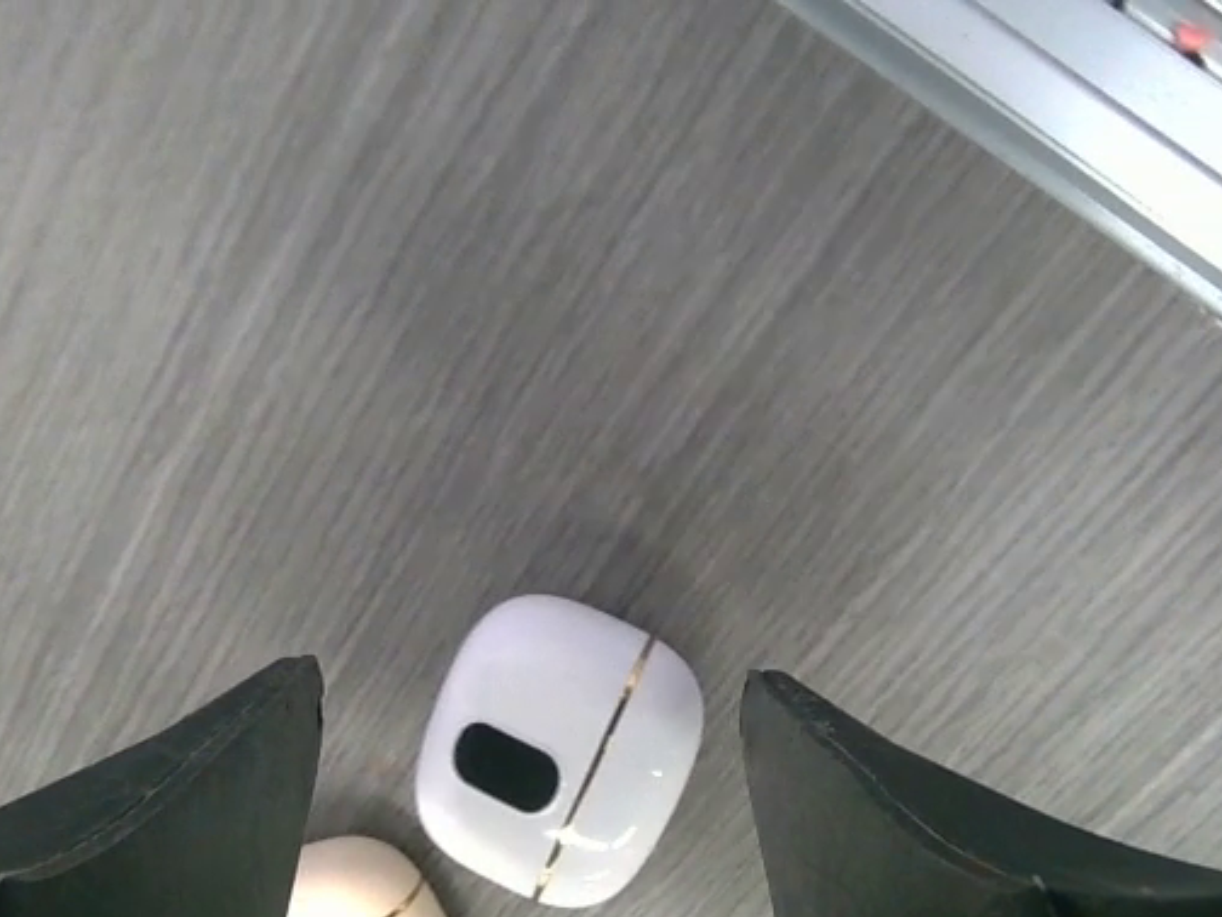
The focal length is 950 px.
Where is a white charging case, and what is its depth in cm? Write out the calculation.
Pixel: (566, 728)
Edge pixels: (499, 882), (614, 620)
Apparent size = sqrt((614 - 499)**2 + (882 - 620)**2) = 286 px
Real size ~ 5.1 cm
Depth = focal length * real size / apparent size = 950 * 5.1 / 286 = 16.9 cm
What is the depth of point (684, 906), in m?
0.18
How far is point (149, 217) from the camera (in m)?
0.17
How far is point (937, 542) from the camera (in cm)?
15.5
